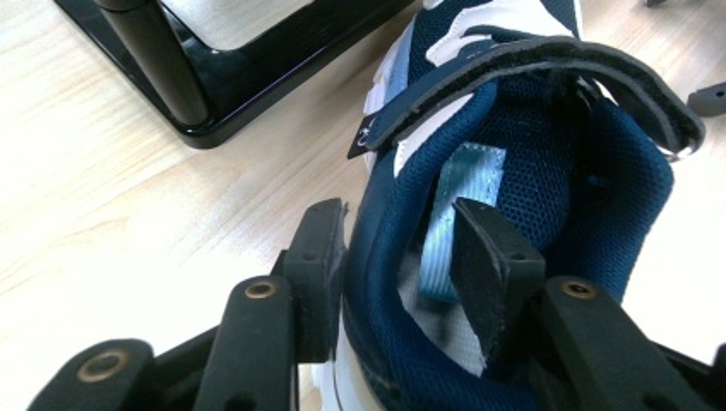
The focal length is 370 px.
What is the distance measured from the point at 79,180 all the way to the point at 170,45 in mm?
85

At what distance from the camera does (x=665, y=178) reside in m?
0.101

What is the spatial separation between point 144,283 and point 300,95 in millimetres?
114

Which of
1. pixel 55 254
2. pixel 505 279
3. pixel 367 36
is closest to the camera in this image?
pixel 505 279

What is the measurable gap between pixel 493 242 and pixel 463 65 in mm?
41

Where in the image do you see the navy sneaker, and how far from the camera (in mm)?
(548,146), 110 mm

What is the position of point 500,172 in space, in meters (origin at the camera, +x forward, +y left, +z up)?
(0.109, -0.040, 0.010)

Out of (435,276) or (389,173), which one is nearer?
(389,173)

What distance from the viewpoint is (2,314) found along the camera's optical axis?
14.9cm

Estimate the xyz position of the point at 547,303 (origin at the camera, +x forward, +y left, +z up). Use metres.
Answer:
(0.068, -0.034, -0.018)

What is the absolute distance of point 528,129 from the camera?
11.4cm

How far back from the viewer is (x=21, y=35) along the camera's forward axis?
18.5 cm

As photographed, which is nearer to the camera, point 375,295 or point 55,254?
point 375,295

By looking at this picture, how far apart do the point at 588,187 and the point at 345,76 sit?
137 mm

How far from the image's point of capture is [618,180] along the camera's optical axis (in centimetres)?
11.0

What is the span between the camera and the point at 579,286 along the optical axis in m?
0.070

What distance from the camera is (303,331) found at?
0.243 feet

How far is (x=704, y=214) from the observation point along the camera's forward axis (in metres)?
0.197
